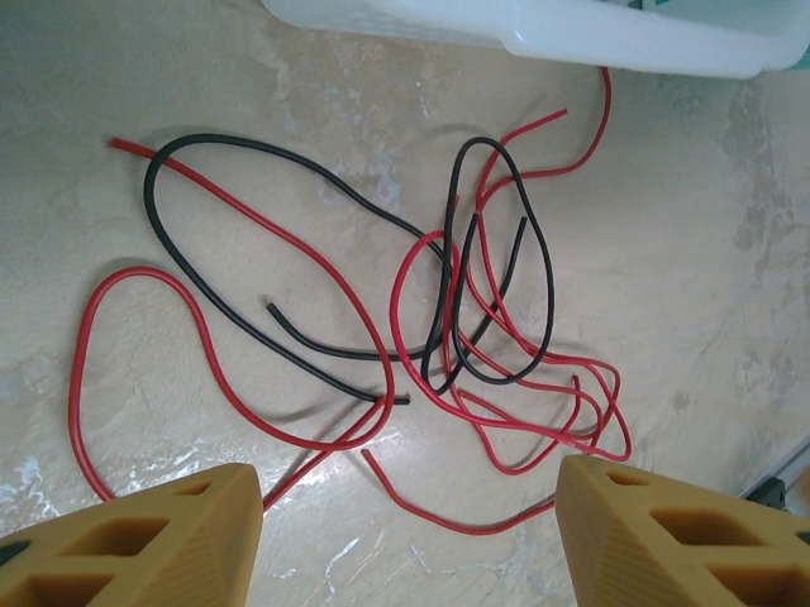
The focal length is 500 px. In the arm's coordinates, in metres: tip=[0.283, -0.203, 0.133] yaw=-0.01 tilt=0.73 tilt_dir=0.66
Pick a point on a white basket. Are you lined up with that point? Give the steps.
White basket: at (570, 32)
Where the gripper would land if it went straight down: (230, 381)
Error right in the image ≈ 0.060 m
Error up in the image ≈ 0.106 m
Image right, in the arm's axes = (cos(yaw), sin(yaw)) = (cos(-0.01), sin(-0.01)) = (1.000, -0.010)
Image up, in the arm's axes = (-sin(yaw), cos(yaw)) = (0.010, 1.000)
Move = error right * image right + error up * image up = 0.060 * (1.000, -0.010) + 0.106 * (0.010, 1.000) = (0.061, 0.105) m
New position = tip + move = (0.283, -0.203) + (0.061, 0.105) = (0.344, -0.098) m
Distance to move = sqrt(0.061^2 + 0.105^2) = 0.121 m
Lined up (within 0.02 m)? 0.121 >= 0.02, so no
